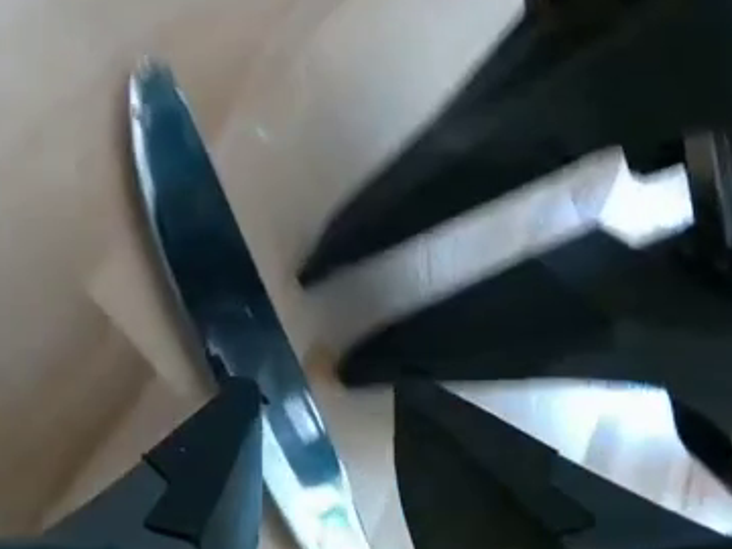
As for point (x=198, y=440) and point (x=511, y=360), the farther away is point (x=511, y=360).
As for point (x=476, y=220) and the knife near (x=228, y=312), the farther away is point (x=476, y=220).
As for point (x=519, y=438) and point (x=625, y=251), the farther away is point (x=625, y=251).
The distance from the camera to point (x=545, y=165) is 12.9 centimeters.
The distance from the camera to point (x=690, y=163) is 12.8 centimeters.
